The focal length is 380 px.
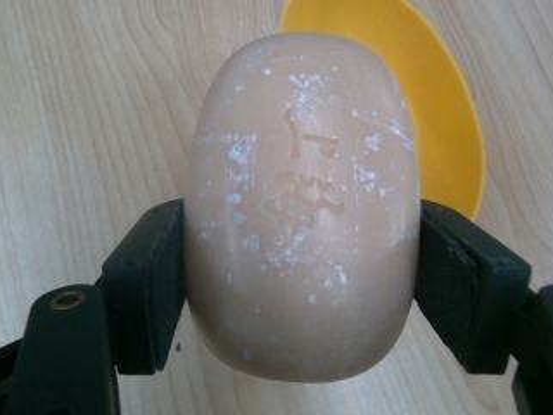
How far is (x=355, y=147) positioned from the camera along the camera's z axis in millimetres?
75

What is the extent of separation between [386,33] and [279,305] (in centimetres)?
14.3

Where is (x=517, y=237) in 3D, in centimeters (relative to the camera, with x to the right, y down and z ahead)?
(12.6, 1.6, 19.8)

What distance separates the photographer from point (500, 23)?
0.235 metres

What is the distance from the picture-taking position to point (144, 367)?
6.9 cm

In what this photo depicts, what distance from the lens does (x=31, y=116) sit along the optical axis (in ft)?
0.646

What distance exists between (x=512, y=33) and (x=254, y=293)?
0.822ft

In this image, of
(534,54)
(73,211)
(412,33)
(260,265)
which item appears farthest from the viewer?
(534,54)

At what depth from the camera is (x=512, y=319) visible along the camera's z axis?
0.069 m

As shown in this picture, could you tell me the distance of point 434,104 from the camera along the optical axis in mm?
164

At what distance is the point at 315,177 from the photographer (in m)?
0.073

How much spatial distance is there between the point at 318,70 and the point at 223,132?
0.024 m

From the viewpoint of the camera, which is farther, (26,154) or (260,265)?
(26,154)

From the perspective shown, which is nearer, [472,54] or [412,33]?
[412,33]

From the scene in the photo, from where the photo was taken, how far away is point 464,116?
15.5 cm

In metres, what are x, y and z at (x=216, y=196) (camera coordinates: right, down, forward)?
(-0.012, -0.002, 0.076)

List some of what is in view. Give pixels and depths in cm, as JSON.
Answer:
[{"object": "soap bar", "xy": [303, 203], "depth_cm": 7.3}]

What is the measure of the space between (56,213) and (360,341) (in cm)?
17.0
